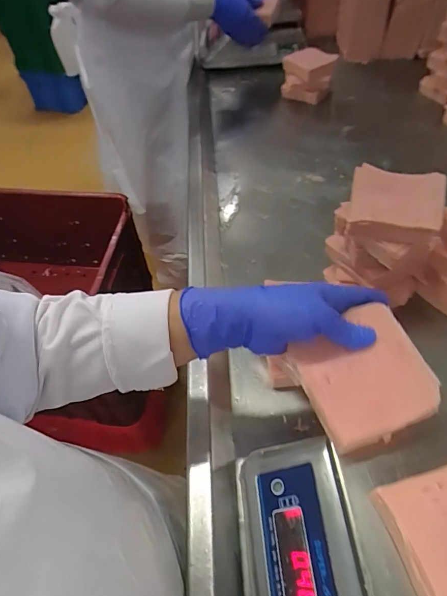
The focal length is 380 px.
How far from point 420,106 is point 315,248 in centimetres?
51.2

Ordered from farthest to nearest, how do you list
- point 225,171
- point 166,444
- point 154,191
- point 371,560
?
point 154,191
point 166,444
point 225,171
point 371,560

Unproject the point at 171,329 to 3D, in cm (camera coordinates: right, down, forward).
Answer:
(-4.1, 2.5, 30.4)

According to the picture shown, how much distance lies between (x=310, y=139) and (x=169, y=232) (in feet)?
2.136

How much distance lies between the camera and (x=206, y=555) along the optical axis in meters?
0.364

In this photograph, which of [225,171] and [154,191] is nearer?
[225,171]

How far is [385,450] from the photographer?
0.977ft

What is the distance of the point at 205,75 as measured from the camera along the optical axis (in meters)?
1.117

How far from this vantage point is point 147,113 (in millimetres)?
1098

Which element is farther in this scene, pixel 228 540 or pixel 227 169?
pixel 227 169

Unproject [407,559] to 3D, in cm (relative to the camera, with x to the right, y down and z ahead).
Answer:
(11.6, 16.6, 24.1)

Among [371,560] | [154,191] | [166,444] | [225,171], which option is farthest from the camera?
[154,191]

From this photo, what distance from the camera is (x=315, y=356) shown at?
30.9cm

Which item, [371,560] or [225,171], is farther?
[225,171]

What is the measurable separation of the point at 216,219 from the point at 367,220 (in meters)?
0.323

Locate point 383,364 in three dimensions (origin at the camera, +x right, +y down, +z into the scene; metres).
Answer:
(0.124, 0.052, 0.296)

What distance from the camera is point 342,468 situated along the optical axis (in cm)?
29.4

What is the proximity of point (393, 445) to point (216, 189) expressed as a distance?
55.9cm

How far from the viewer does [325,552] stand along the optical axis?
0.298 meters

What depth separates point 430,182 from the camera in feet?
1.368

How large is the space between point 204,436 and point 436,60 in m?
0.968

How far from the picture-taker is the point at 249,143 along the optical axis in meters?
0.857

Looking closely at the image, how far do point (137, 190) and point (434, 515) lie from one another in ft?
3.913
